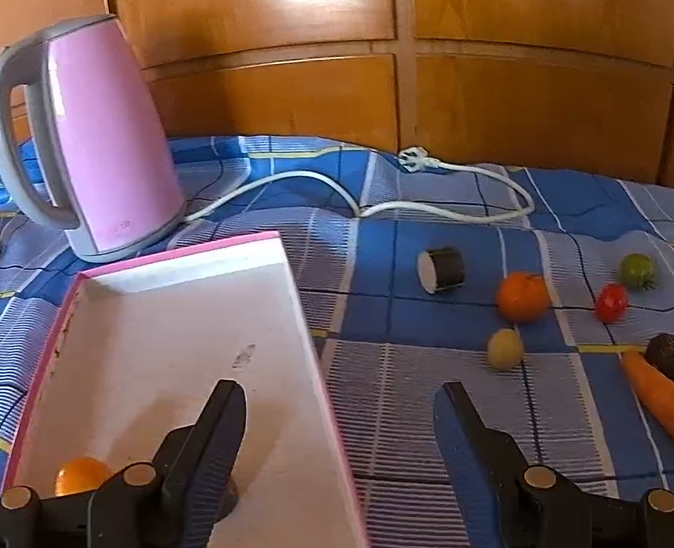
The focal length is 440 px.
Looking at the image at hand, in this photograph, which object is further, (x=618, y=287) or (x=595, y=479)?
(x=618, y=287)

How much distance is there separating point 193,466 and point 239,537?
13.2 cm

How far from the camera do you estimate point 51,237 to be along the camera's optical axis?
46.1 centimetres

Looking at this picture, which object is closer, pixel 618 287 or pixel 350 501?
pixel 350 501

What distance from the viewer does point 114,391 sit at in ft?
0.84

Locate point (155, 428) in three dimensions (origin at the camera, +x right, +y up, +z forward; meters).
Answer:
(-0.108, -0.092, 0.233)

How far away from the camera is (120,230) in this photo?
38.5cm

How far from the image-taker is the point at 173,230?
42.9 centimetres

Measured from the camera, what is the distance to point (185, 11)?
45.8cm

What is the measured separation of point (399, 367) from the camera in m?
0.27

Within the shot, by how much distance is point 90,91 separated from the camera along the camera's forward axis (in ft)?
1.04

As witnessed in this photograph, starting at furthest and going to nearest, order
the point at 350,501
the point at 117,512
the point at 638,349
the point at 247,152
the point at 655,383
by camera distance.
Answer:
the point at 247,152 > the point at 638,349 > the point at 655,383 > the point at 350,501 > the point at 117,512

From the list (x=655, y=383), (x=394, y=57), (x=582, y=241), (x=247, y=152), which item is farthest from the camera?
(x=247, y=152)

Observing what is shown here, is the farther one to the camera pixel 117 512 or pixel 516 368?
pixel 516 368

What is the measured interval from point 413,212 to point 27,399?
342 millimetres

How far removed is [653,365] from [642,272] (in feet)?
0.33

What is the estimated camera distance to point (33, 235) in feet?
1.54

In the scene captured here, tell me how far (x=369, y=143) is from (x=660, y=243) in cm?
36.5

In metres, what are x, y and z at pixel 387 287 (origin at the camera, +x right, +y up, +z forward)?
(0.039, -0.011, 0.339)

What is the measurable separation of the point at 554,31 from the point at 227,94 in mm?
417

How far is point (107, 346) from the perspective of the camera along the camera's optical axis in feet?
0.96

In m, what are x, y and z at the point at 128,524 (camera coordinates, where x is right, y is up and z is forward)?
(-0.036, -0.043, 0.060)

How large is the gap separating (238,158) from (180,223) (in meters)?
0.14
